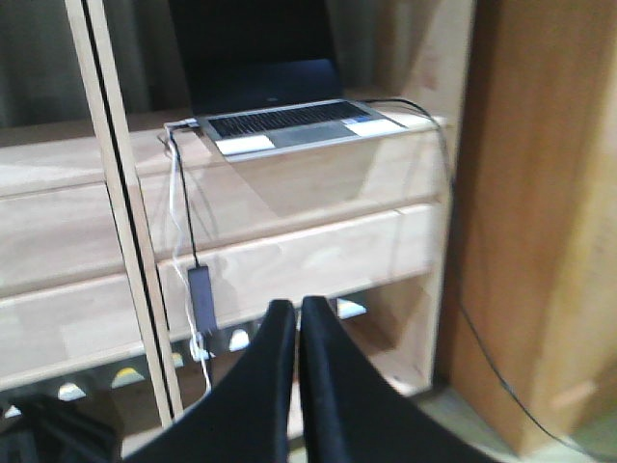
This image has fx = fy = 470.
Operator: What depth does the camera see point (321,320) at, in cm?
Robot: 10.4 cm
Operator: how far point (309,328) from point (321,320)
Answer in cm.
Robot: 0.4 cm
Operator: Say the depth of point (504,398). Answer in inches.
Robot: 44.4 in
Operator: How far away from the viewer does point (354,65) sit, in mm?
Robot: 1177 mm
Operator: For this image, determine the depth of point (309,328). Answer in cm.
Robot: 10.2 cm
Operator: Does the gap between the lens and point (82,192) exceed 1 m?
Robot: No
